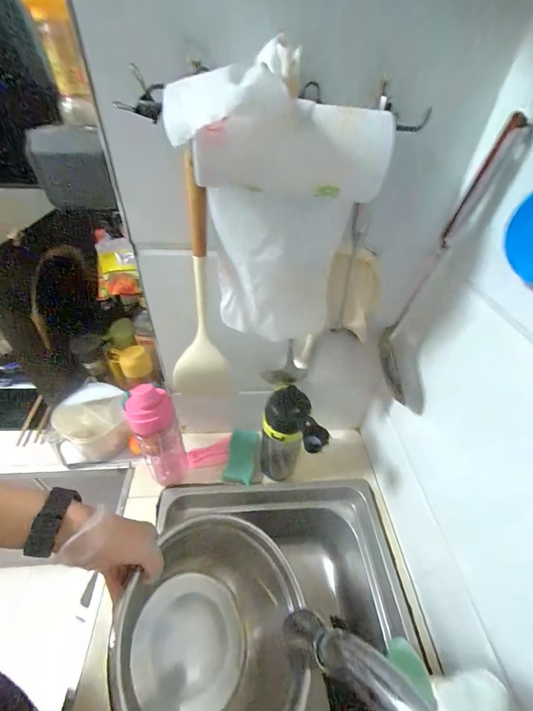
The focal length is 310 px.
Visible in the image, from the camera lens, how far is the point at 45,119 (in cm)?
36.3

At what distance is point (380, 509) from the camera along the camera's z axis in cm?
60.4

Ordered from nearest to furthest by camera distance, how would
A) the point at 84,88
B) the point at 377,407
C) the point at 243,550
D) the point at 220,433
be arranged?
the point at 84,88
the point at 243,550
the point at 377,407
the point at 220,433

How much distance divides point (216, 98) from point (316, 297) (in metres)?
0.244

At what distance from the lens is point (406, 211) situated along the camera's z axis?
436 millimetres

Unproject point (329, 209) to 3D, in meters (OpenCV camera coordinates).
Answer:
(0.068, -0.158, 0.332)

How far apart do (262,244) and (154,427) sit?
0.331 metres

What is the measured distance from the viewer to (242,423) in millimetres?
721

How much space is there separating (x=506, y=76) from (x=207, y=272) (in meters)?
0.397

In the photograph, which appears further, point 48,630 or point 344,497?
point 48,630

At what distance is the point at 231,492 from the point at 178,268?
445mm

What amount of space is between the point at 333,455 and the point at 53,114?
0.725 meters

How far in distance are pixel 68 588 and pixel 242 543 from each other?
2.079 feet

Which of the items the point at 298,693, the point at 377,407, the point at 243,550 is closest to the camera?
the point at 298,693

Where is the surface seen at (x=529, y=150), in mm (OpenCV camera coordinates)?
(259, -202, 302)

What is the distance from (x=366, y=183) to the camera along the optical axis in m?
0.315

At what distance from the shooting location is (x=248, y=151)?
0.836ft

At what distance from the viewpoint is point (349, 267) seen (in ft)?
1.372

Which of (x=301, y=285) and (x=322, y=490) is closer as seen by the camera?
(x=301, y=285)

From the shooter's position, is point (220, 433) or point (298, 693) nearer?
point (298, 693)

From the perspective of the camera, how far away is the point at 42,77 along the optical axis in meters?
0.319

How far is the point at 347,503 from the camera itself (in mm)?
630

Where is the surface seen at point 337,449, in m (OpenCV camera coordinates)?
(0.164, 0.215, 0.707)
